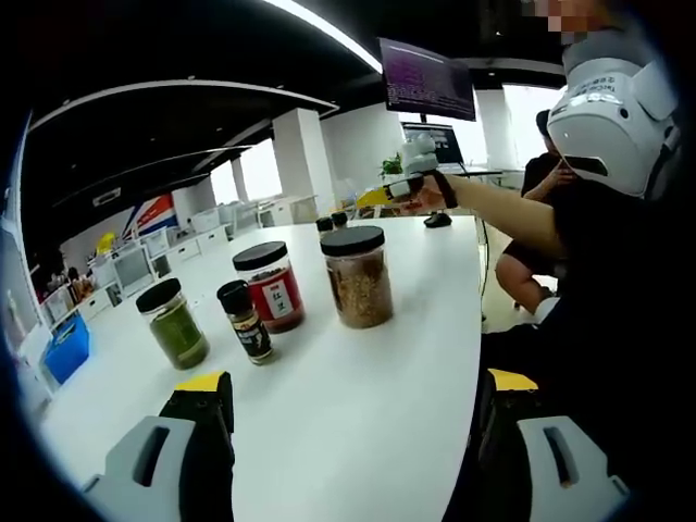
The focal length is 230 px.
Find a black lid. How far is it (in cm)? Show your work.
Pixel: (356, 239)
Opposite edges: (321, 247), (382, 234)
Apparent size = √((382 − 321)² + (247 − 234)²) = 62 px
True size ≈ 7.6 cm
Distance from the camera = focal length × true size / apparent size = 230 × 7.6 / 62 = 28.2 cm
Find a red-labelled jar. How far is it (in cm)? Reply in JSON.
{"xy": [262, 265], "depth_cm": 28.7}
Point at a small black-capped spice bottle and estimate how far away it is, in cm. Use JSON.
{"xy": [235, 298], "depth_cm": 22.7}
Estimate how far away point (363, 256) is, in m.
0.272
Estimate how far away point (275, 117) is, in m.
3.894
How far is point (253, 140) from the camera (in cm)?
484.9
